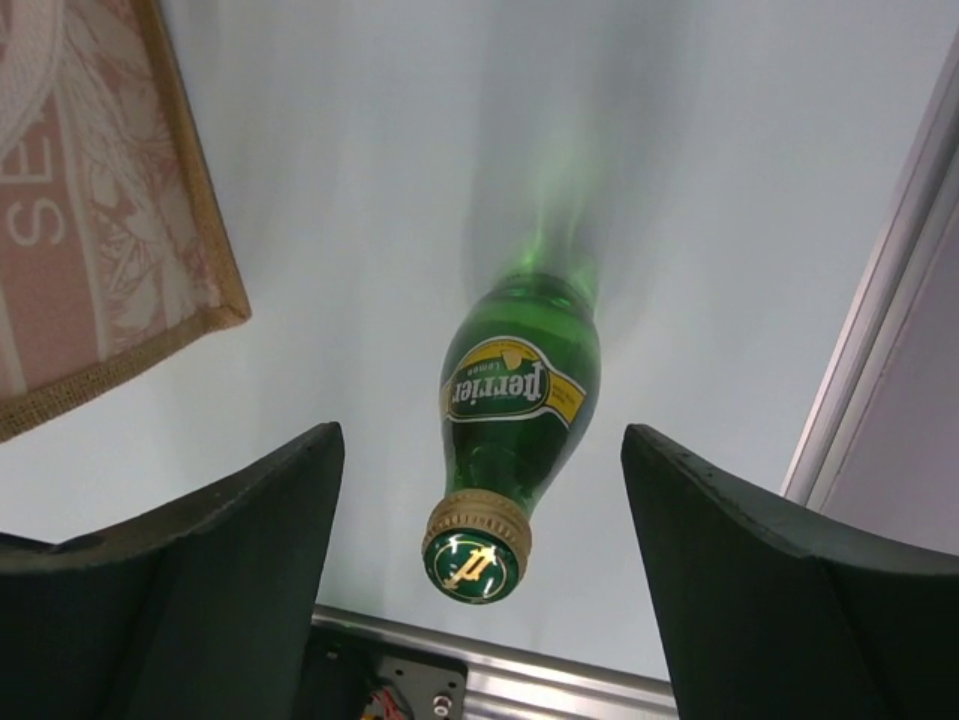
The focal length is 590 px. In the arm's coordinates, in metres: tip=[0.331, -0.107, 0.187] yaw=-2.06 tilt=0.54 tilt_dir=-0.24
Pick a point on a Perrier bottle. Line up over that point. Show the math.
Perrier bottle: at (520, 368)
Spot straight below the gripper: (512, 336)
Error right in the picture ≈ 0.005 m
Error up in the picture ≈ -0.007 m
Picture right, in the arm's axes = (cos(yaw), sin(yaw)) = (cos(-2.06), sin(-2.06)) = (-0.470, -0.883)
Picture up, in the arm's axes = (-sin(yaw), cos(yaw)) = (0.883, -0.470)
Move = error right × picture right + error up × picture up = 0.005 × (-0.470, -0.883) + (-0.007) × (0.883, -0.470) = (-0.009, -0.001) m
Goal = tip + move = (0.331, -0.107) + (-0.009, -0.001) = (0.322, -0.108) m
Length of the move = √((-0.009)² + (-0.001)²) = 0.009 m
Lined up before moving (within 0.02 m)? 0.009 < 0.02, so yes
